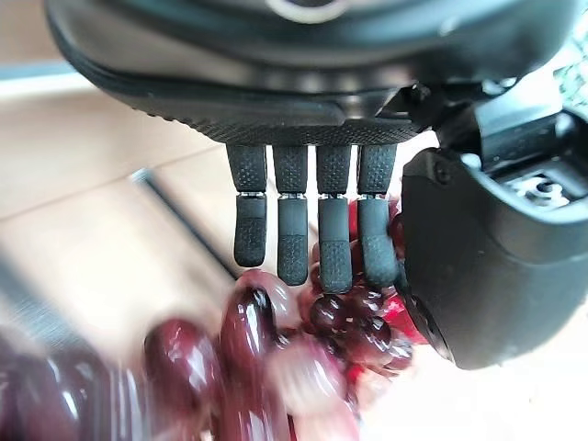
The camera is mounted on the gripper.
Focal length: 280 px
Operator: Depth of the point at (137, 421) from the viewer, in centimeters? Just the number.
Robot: 8.3
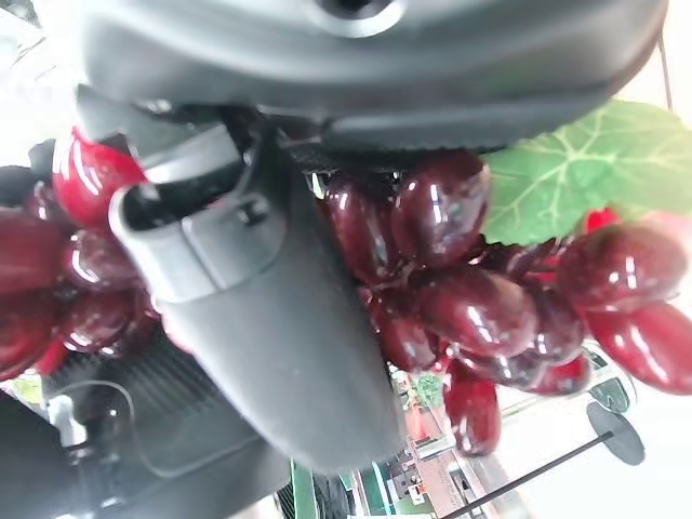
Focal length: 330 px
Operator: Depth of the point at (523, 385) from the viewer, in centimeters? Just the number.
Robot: 10.5
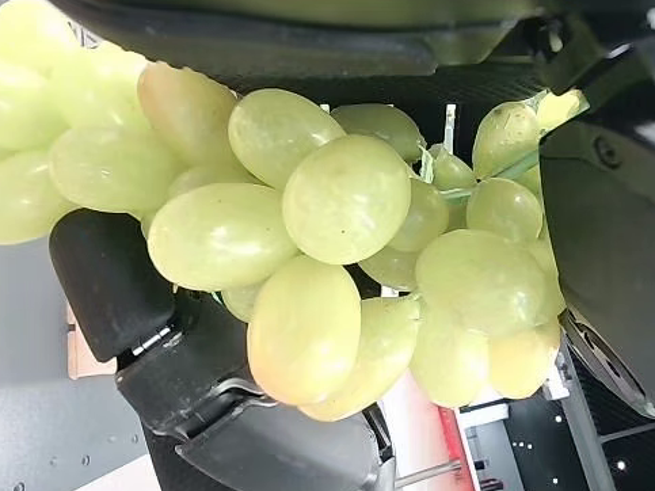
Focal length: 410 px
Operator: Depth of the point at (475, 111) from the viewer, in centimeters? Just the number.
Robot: 11.5
